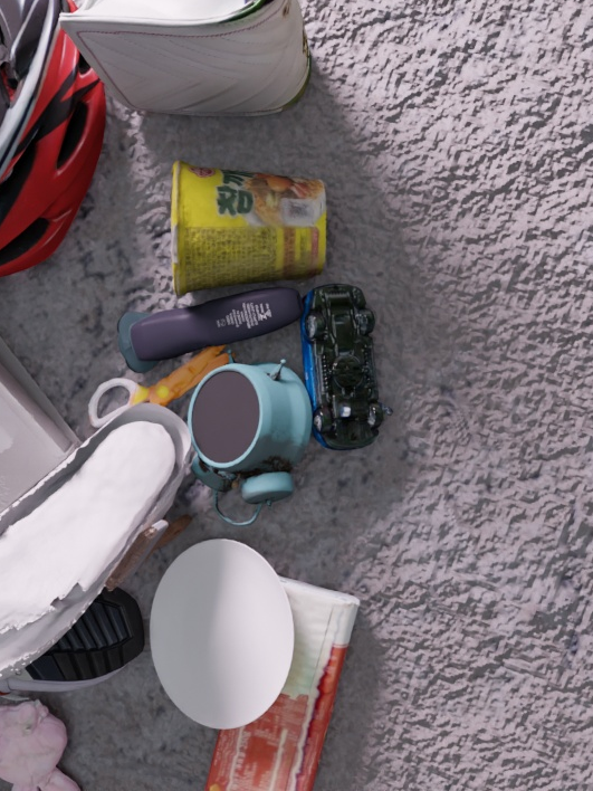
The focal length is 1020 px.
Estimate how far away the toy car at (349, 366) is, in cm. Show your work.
Edges: (332, 283), (354, 450)
True size ≈ 12.2 cm
Size in pixels = √((354 − 332)² + (450 − 283)²) = 168 px
Distance from the camera = focal length × true size / size in pixels = 1020 × 12.2 / 168 = 74.1 cm
